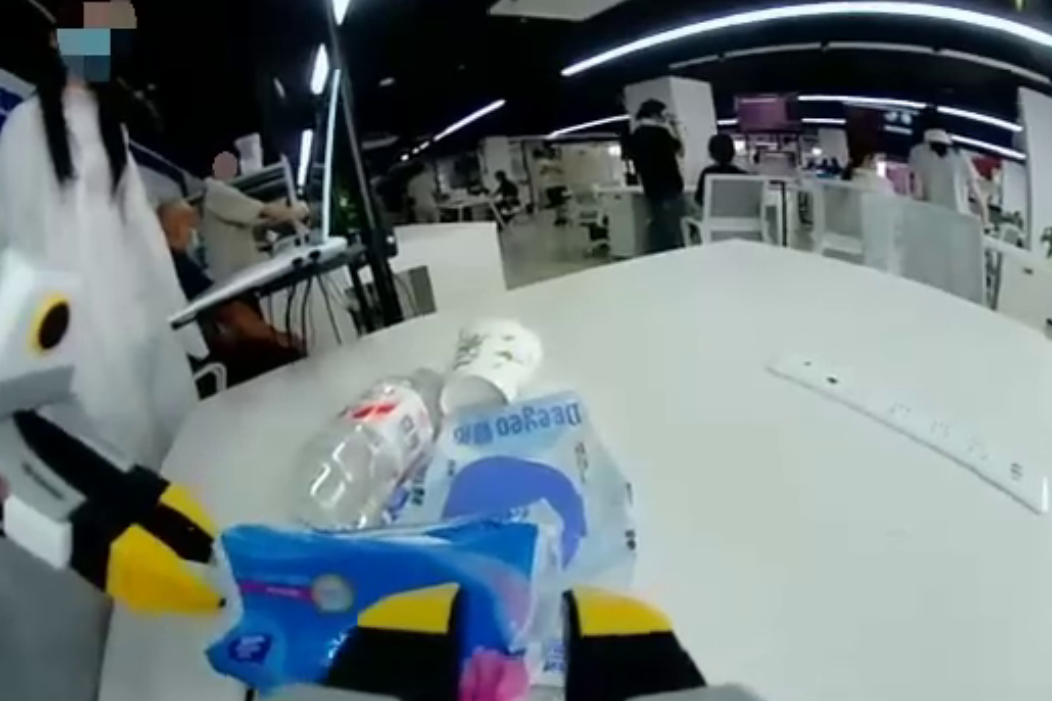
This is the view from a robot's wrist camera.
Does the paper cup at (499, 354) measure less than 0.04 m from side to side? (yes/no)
No.
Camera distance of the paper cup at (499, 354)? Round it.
Approx. 0.32 m.
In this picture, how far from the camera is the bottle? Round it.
Approx. 0.25 m.
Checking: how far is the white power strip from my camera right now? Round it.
Approx. 0.28 m.
